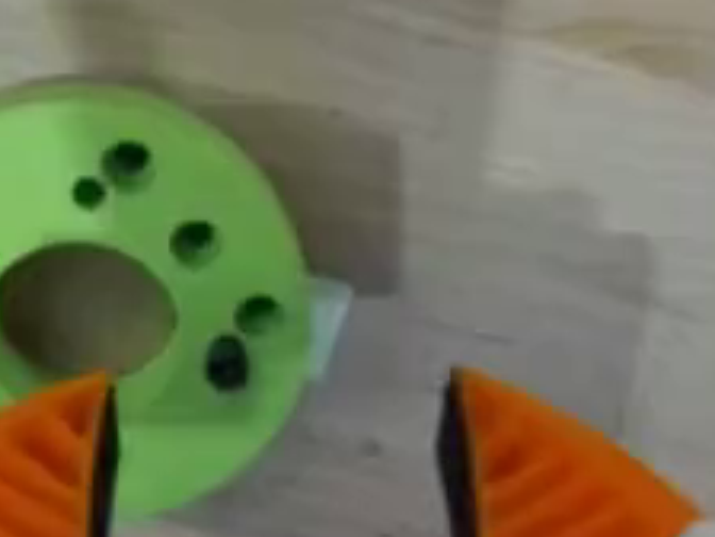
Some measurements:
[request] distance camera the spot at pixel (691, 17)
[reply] ~234 millimeters
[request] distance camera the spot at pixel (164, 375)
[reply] ~225 millimeters
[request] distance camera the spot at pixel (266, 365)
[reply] ~226 millimeters
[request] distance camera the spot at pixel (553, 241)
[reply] ~247 millimeters
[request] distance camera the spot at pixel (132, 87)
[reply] ~222 millimeters
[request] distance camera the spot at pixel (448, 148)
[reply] ~236 millimeters
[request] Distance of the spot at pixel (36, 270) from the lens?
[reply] ~231 millimeters
